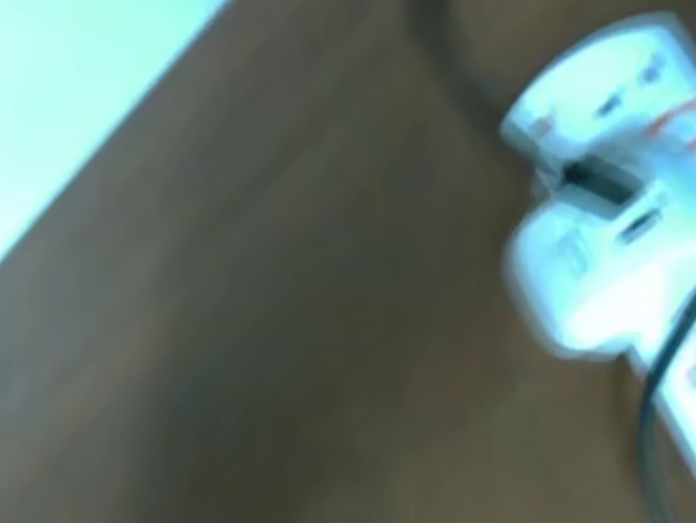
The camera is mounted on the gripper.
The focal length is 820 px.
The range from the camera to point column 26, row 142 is 511 mm.
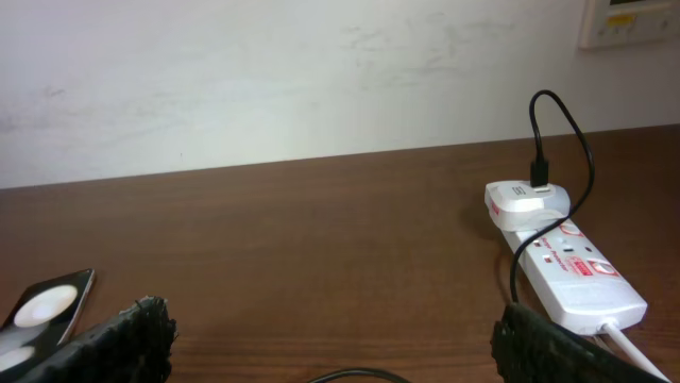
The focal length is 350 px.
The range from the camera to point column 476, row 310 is 298 mm.
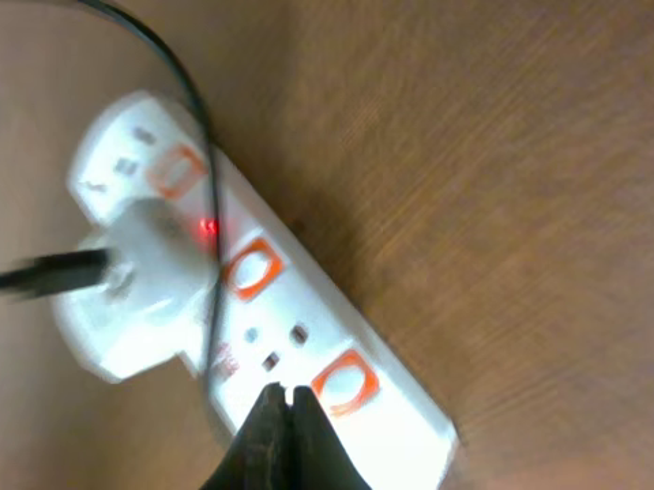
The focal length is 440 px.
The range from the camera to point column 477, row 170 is 152 mm.
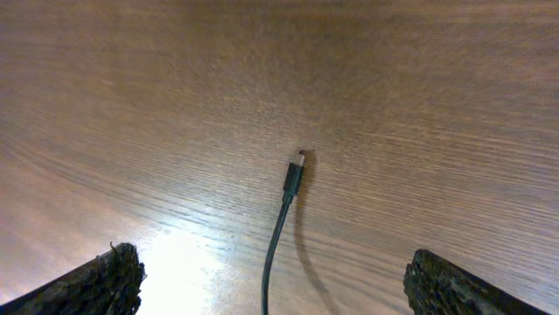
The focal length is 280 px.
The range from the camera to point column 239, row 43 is 194 mm.
